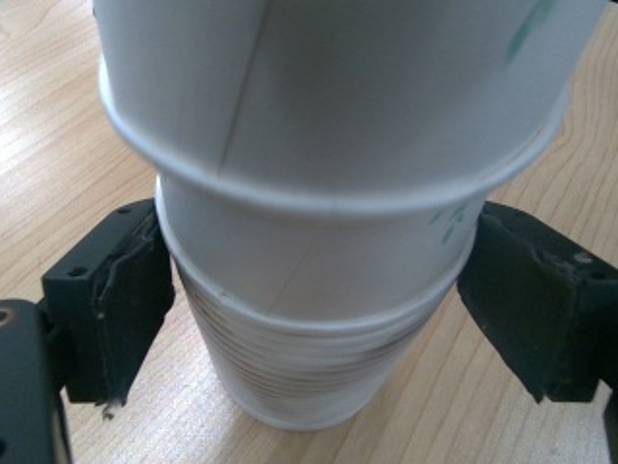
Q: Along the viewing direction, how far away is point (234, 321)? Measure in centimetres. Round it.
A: 7
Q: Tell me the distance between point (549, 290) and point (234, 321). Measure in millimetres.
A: 56
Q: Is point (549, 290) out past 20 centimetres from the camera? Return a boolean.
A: false
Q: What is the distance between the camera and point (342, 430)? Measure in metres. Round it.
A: 0.16
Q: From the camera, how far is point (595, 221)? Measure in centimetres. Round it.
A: 22
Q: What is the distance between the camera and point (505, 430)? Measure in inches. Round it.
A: 6
